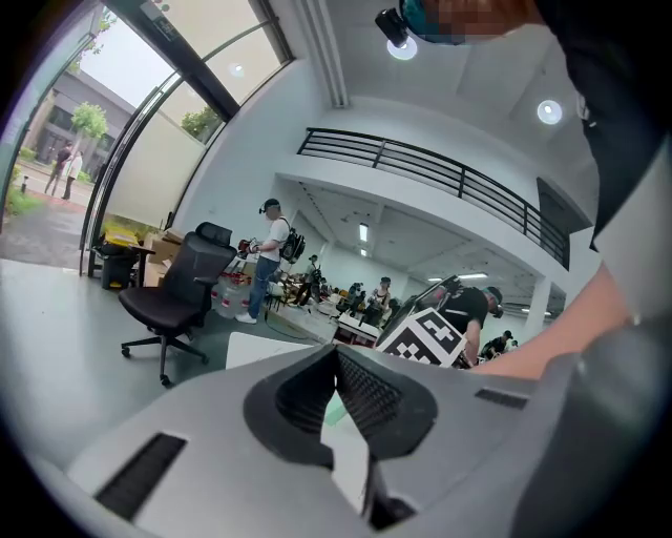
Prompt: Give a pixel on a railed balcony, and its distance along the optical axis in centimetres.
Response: x=441, y=169, 215 cm

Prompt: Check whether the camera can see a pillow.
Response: no

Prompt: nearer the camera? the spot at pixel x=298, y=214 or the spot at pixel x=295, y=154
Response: The spot at pixel x=295, y=154 is nearer.

